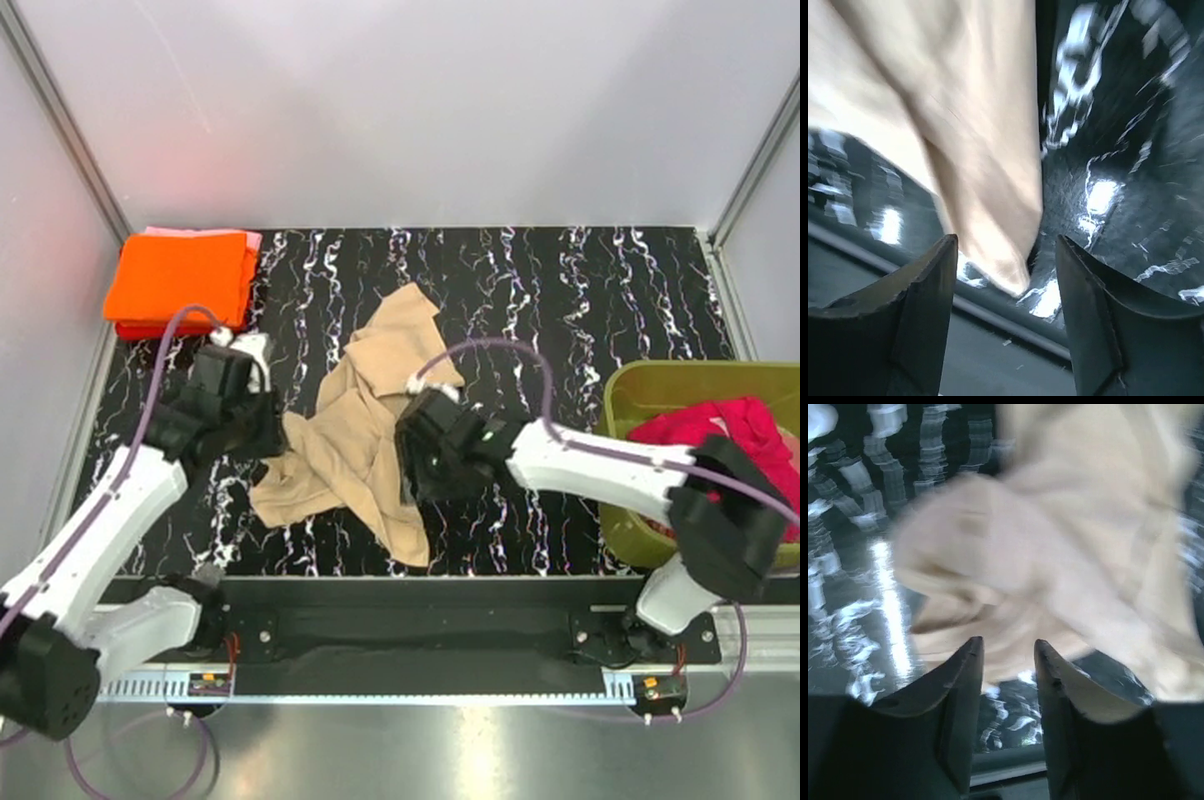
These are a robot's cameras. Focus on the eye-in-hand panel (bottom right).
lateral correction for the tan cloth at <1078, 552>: right
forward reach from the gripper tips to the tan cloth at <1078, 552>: 0.08 m
